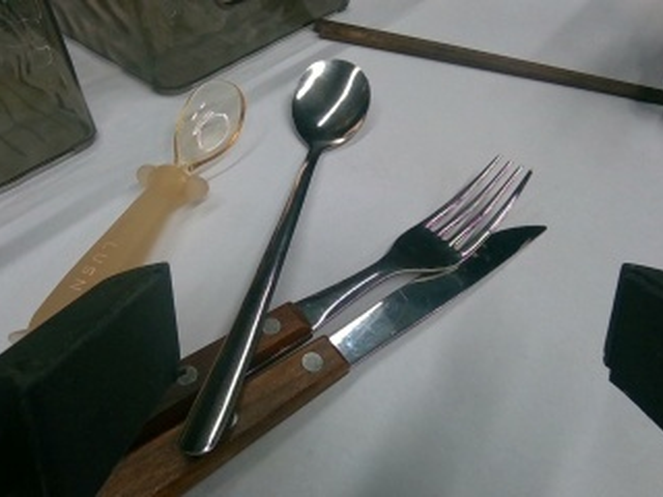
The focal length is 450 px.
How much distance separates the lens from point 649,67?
0.945ft

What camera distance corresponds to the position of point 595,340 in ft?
0.504

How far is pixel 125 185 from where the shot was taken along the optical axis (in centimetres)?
17.9

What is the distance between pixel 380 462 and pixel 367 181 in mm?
112

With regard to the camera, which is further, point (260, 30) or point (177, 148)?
point (260, 30)

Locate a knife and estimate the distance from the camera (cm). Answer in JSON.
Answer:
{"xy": [429, 297], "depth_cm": 15.4}

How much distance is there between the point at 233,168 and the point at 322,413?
0.107 m

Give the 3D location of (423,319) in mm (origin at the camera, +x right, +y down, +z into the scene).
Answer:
(31, 24, 150)

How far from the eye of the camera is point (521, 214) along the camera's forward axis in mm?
189

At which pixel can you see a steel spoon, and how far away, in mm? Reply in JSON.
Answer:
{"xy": [326, 98], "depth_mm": 206}

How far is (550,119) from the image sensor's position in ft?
0.779

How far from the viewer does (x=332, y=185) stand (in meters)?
0.189

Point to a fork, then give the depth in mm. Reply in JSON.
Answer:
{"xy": [471, 208], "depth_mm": 189}

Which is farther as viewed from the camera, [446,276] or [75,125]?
[75,125]

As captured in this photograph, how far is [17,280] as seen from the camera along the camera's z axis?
14.9 centimetres

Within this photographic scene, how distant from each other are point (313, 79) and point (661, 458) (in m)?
0.197

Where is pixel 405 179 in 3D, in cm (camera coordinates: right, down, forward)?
(3.2, -3.0, 19.6)

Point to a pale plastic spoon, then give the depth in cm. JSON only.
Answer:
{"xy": [199, 125], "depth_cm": 20.5}

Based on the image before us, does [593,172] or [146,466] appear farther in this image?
[593,172]

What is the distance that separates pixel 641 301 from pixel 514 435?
71mm

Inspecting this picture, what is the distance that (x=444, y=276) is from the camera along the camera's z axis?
0.160 meters
